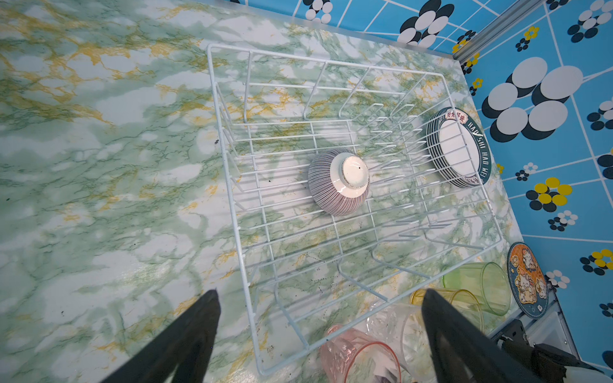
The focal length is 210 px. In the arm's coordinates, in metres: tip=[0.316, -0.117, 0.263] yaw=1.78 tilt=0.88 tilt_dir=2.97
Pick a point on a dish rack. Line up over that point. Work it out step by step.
Dish rack: pixel (320, 264)
Where the gripper would land: (245, 270)
Offset right in the image: about 0.119 m
Offset up in the image: about 0.006 m
Image right, in the arm's axes = (cos(yaw), sin(yaw)) = (cos(1.78), sin(1.78)) = (-0.208, 0.978)
Image up, in the arm's axes = (-sin(yaw), cos(yaw)) = (-0.978, -0.208)
Move = offset right * image right + offset up * image up = 0.119 * (-0.208, 0.978) + 0.006 * (-0.978, -0.208) = (-0.031, 0.115) m
New position = tip + move = (0.316, -0.117) + (-0.031, 0.115) = (0.285, -0.002) m
Length of the move = sqrt((-0.031)^2 + 0.115^2) = 0.119 m
Already lined up (within 0.02 m)? 0.119 >= 0.02, so no
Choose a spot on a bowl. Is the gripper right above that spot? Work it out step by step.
Bowl: pixel (339, 178)
Where the gripper would land: (245, 270)
Offset right in the image: about 0.115 m
Offset up in the image: about 0.122 m
Image right, in the arm's axes = (cos(yaw), sin(yaw)) = (cos(1.78), sin(1.78)) = (-0.208, 0.978)
Image up, in the arm's axes = (-sin(yaw), cos(yaw)) = (-0.978, -0.208)
Move = offset right * image right + offset up * image up = 0.115 * (-0.208, 0.978) + 0.122 * (-0.978, -0.208) = (-0.143, 0.087) m
New position = tip + move = (0.316, -0.117) + (-0.143, 0.087) = (0.173, -0.030) m
Length of the move = sqrt((-0.143)^2 + 0.087^2) = 0.167 m
Lined up (within 0.02 m)? 0.167 >= 0.02, so no
